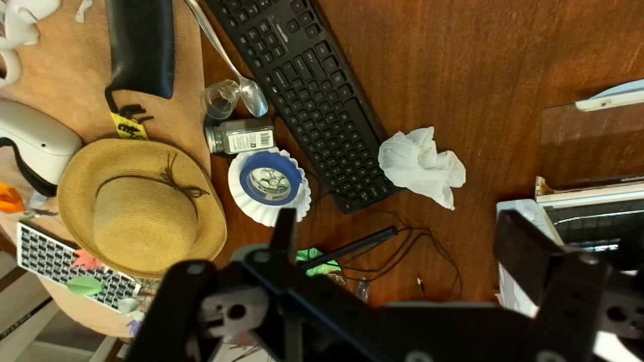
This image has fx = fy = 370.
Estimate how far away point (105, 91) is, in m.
0.640
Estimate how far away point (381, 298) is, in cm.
84.9
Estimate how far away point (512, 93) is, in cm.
55.7
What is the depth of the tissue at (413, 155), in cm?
63.8
